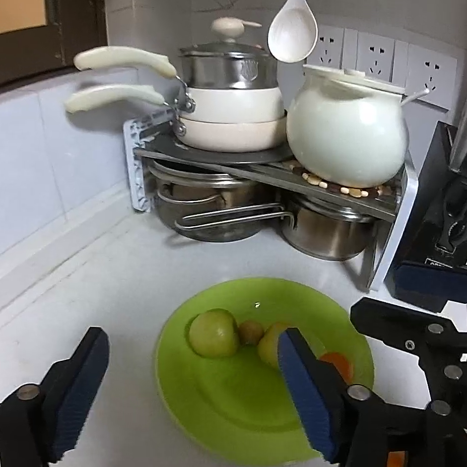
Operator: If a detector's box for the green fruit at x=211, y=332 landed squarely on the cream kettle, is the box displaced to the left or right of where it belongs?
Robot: right
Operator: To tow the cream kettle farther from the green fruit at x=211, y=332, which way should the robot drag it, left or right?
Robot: right
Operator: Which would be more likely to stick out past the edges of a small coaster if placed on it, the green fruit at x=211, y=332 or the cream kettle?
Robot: the cream kettle
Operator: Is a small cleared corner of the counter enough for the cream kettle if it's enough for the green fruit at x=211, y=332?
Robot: no
